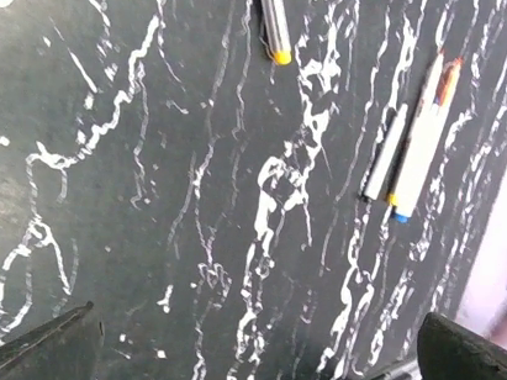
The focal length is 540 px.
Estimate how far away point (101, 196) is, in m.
0.235
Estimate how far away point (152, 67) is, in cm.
23.2
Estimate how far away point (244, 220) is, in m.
0.320
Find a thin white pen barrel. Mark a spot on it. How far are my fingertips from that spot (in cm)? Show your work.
Where the fingertips would meet: at (256, 318), depth ≈ 14.9 cm
Thin white pen barrel: at (390, 146), depth ≈ 42.7 cm
Ahead = object depth − fingertip depth = 42.7 − 14.9 = 27.8 cm
Right of the fingertips ≈ 10.4 cm
Down from the fingertips ≈ -10.2 cm
Total distance = √(ahead² + right² + down²) = √(27.8² + 10.4² + (-10.2)²) = 31.4 cm
